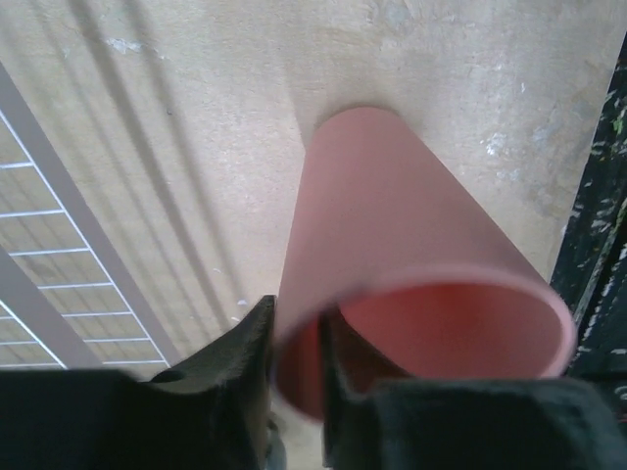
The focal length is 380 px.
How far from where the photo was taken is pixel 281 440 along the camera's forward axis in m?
0.418

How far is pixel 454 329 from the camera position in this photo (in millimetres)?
159

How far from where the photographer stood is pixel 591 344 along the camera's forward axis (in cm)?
31.8

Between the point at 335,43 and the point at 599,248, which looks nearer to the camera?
the point at 335,43

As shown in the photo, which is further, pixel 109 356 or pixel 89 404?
pixel 109 356

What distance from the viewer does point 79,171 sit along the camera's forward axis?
22.6cm

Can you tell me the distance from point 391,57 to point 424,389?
178 mm

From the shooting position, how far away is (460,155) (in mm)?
214

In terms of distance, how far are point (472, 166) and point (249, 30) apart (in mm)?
140

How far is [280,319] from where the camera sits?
11.4 cm

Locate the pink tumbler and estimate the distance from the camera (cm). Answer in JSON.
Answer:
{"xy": [392, 246], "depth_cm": 10.6}

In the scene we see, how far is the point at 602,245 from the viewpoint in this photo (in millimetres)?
259

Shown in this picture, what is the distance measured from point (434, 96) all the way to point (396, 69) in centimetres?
2.5

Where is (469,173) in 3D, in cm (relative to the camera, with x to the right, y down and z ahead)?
(8.8, -3.8, 22.1)

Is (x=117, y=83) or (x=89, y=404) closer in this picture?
(x=89, y=404)

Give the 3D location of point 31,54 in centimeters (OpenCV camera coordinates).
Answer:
(-14.0, -9.0, 18.5)

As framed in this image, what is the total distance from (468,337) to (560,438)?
13.3cm

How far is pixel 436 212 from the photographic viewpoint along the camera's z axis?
118 mm
